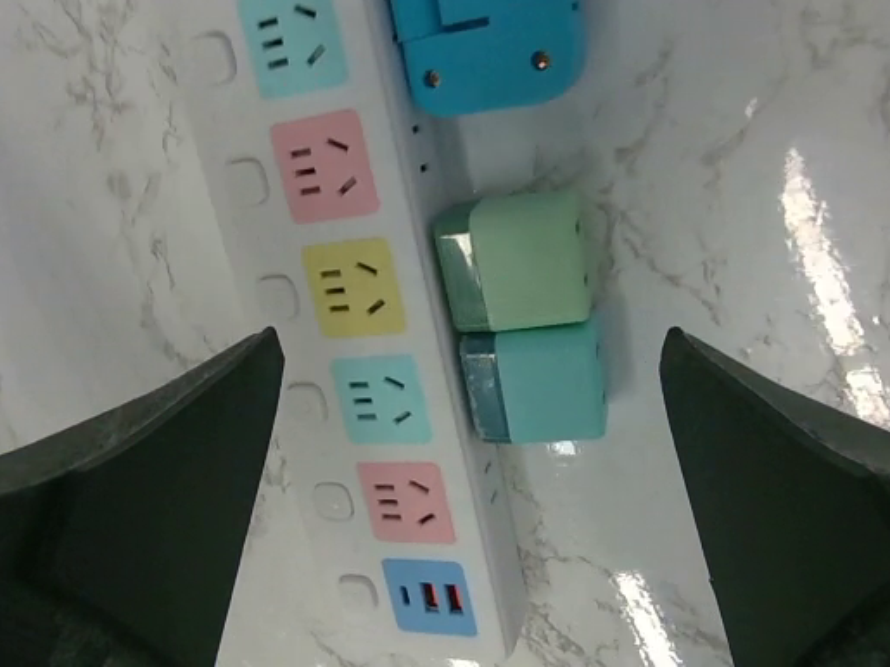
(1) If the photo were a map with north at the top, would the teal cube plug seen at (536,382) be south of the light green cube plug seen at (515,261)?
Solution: Yes
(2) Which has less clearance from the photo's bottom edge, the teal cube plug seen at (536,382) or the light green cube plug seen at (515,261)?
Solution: The teal cube plug
